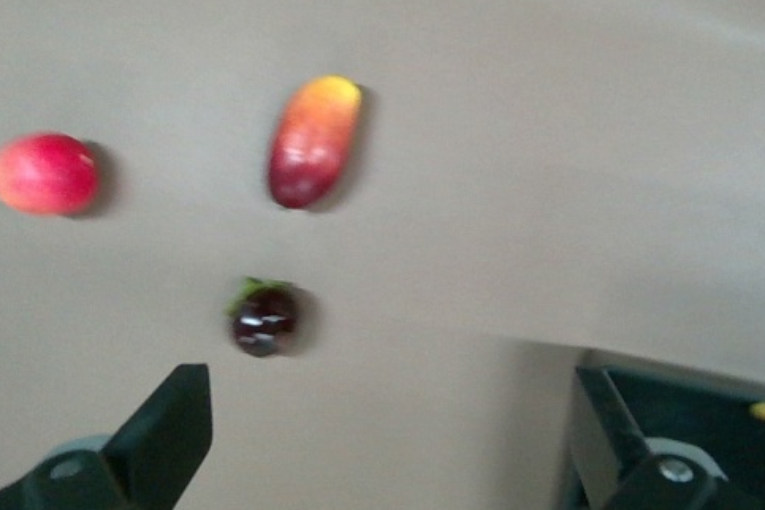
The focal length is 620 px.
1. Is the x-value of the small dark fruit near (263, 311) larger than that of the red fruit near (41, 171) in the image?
yes
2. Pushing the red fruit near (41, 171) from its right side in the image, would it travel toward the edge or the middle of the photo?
the edge
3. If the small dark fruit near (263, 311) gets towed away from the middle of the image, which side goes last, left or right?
right
